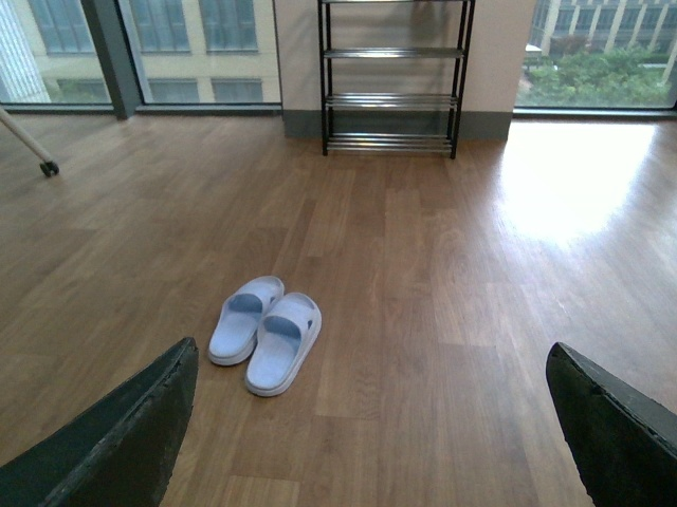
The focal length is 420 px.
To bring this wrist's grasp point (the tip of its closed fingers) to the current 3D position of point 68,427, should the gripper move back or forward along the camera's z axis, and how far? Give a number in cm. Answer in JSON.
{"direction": "back", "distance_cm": 3.0}

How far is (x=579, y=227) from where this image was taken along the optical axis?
46.93 inches

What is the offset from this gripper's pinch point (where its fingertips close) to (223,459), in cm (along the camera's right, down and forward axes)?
(-17.7, 27.5, 51.6)

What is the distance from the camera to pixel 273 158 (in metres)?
1.661

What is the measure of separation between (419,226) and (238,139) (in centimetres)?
104.1

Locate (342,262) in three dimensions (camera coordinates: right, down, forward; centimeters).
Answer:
(0.8, 1.0, 104.5)

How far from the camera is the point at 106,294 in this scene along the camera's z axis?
0.942 meters

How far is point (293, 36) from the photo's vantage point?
1.612m

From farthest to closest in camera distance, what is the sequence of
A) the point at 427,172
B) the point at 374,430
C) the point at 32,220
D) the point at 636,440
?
the point at 427,172 → the point at 32,220 → the point at 374,430 → the point at 636,440

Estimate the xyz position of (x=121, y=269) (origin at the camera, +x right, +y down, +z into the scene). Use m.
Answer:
(-0.533, 0.028, 1.025)

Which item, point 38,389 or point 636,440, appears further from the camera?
point 38,389

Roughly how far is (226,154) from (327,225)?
2.403ft

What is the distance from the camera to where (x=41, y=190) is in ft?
4.687

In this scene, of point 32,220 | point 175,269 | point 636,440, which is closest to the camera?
point 636,440

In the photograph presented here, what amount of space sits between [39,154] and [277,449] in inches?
61.54

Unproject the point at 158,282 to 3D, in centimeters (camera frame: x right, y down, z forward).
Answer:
(-42.2, 5.6, 98.1)

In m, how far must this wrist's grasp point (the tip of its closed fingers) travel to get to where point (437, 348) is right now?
0.735

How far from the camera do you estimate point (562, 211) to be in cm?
127.3

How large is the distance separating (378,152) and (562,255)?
0.878m

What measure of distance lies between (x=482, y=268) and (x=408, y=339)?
1.063ft

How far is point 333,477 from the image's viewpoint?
0.592 meters

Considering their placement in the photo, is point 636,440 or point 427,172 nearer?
point 636,440

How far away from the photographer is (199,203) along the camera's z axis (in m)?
1.338

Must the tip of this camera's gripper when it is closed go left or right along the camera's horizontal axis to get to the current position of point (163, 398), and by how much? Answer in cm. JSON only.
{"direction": "left", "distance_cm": 4.2}

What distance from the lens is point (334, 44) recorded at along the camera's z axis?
1607 mm

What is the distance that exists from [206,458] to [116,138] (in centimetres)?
174.1

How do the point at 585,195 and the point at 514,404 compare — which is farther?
the point at 585,195
